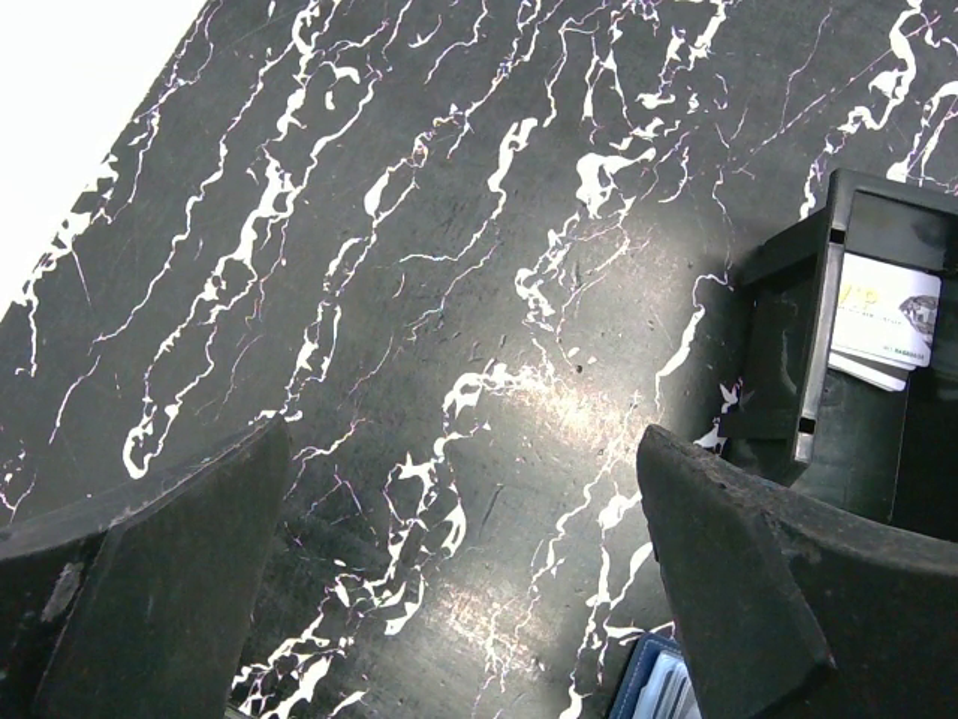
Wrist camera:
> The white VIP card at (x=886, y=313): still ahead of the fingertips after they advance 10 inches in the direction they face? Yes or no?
no
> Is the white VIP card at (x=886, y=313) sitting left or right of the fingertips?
right
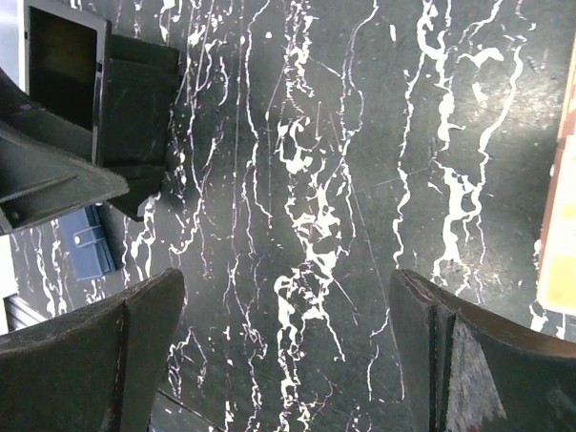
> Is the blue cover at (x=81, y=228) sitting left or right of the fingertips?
left
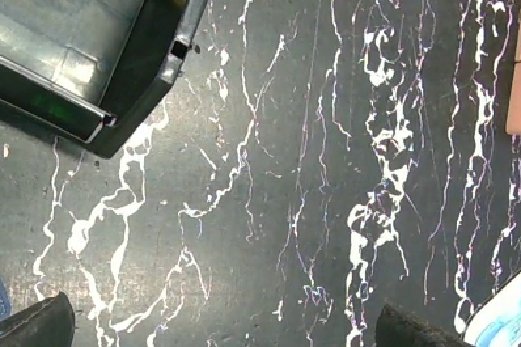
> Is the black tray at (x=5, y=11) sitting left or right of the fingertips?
left
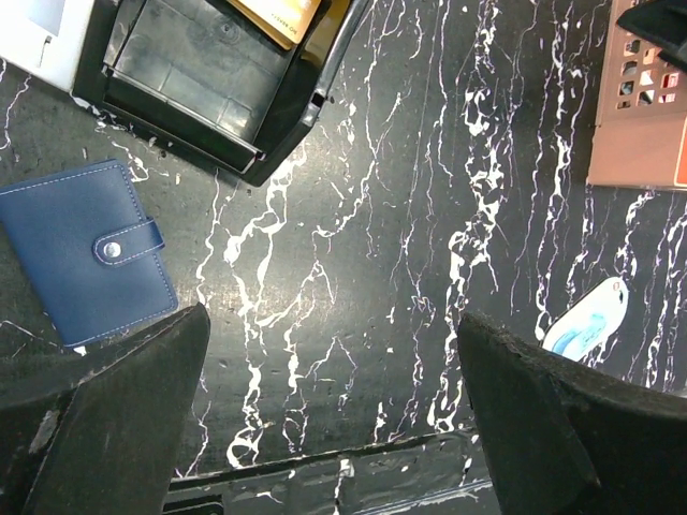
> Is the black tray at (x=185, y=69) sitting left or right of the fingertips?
left
